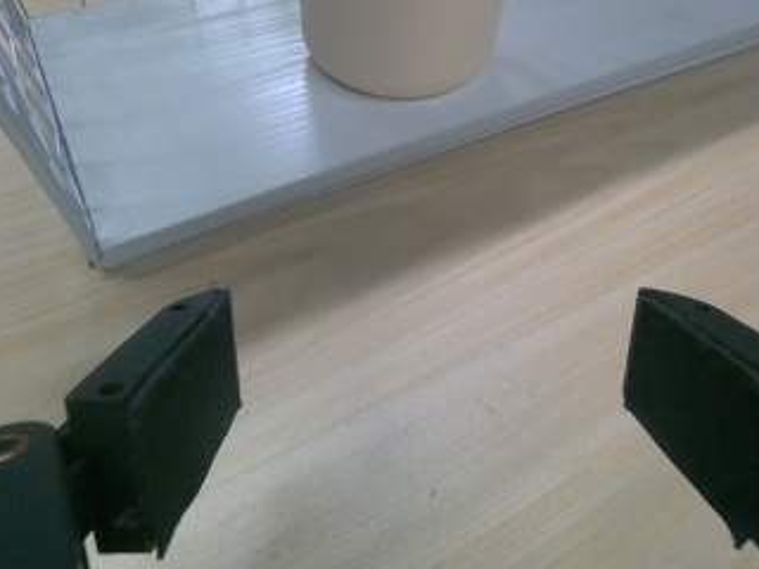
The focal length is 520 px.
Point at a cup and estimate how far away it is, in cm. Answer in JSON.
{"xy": [402, 48], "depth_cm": 19.5}
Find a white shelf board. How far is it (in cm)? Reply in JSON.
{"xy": [217, 133], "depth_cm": 20.0}
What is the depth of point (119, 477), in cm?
6.6
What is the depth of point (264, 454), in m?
0.149
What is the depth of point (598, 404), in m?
0.163
